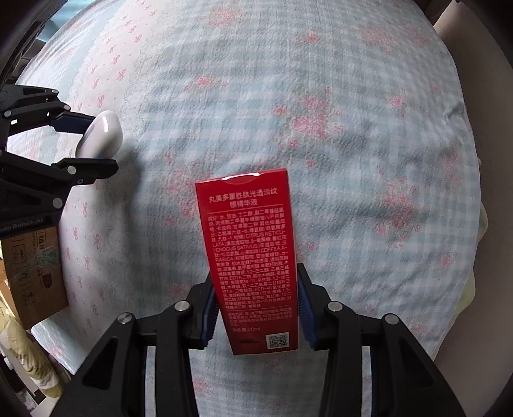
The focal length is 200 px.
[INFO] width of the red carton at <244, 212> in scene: 4.2 centimeters
